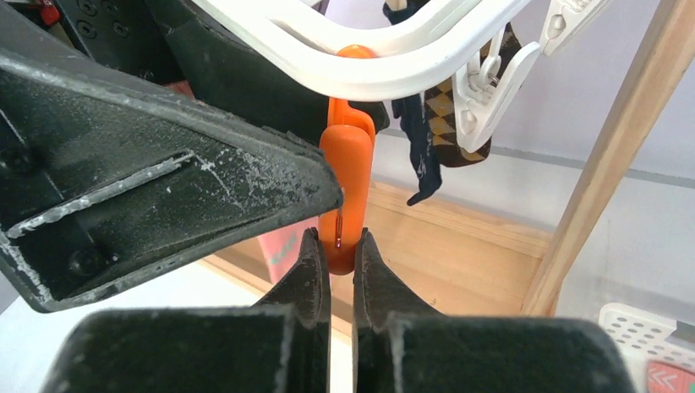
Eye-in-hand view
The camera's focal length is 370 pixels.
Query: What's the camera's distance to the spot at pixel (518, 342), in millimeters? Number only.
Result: 32
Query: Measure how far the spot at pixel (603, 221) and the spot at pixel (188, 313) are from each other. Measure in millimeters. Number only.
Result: 634
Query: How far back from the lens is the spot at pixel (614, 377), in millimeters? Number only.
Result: 31
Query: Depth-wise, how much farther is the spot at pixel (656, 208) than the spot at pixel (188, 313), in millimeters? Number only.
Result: 495
